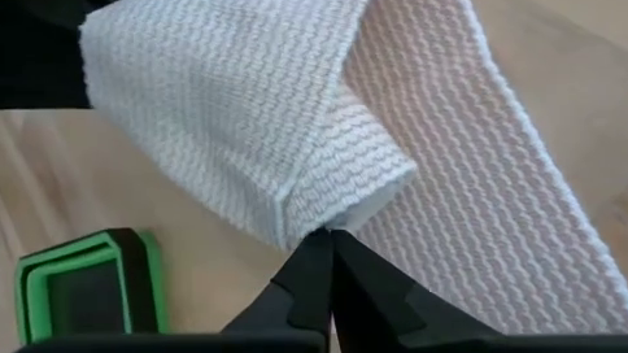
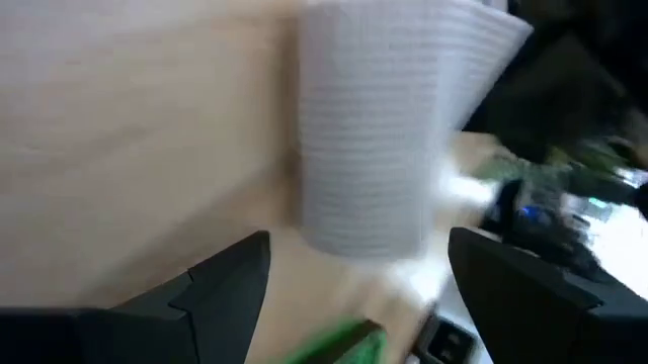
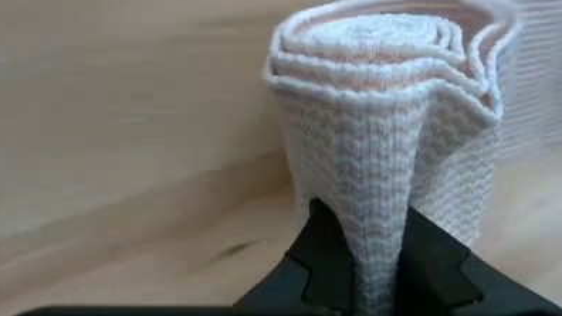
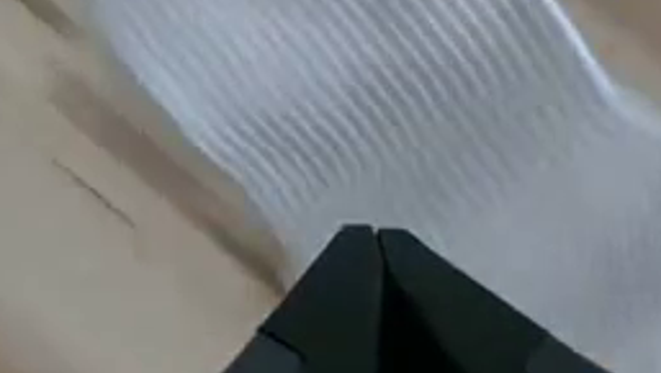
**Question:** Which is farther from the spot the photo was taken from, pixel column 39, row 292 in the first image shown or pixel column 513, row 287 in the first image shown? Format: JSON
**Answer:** {"result": "pixel column 39, row 292 in the first image shown"}

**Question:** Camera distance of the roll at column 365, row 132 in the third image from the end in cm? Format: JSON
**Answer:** {"result_cm": 9.5}

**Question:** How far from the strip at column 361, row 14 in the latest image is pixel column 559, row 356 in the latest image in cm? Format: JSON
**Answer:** {"result_cm": 11.0}

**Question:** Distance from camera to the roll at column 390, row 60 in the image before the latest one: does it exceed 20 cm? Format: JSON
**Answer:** {"result": false}

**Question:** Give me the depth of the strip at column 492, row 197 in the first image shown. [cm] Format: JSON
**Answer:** {"result_cm": 10.8}

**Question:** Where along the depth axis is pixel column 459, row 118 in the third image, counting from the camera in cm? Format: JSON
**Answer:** {"result_cm": 9.9}

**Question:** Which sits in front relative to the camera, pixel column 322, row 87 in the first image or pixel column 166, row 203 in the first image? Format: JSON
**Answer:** {"result": "pixel column 322, row 87 in the first image"}

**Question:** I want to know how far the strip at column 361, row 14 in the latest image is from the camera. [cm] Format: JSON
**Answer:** {"result_cm": 17.0}

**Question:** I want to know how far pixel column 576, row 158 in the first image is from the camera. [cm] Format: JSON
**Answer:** {"result_cm": 10.1}

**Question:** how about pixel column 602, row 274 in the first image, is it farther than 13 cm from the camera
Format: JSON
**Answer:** {"result": false}

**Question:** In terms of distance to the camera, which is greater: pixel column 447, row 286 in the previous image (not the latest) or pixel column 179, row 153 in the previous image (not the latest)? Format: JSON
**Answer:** {"result": "pixel column 179, row 153 in the previous image (not the latest)"}

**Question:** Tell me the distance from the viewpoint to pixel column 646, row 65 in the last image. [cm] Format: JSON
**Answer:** {"result_cm": 15.9}

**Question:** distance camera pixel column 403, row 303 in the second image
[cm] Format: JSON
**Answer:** {"result_cm": 26.8}

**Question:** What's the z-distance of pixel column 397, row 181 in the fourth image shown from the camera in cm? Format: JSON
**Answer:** {"result_cm": 17.6}

